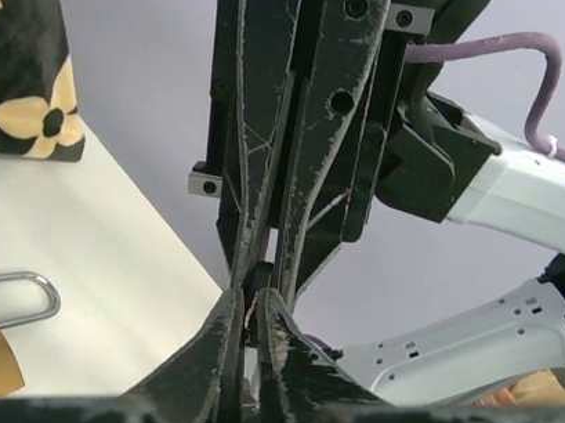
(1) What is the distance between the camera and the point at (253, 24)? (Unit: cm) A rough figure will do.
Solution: 18 cm
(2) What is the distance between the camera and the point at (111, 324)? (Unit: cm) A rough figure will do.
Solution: 50 cm
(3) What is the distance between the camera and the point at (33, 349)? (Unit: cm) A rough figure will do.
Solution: 40 cm
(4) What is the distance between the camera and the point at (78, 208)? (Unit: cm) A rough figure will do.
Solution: 56 cm
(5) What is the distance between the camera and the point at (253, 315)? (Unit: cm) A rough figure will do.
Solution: 16 cm
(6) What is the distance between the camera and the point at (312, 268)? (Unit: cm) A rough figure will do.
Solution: 20 cm
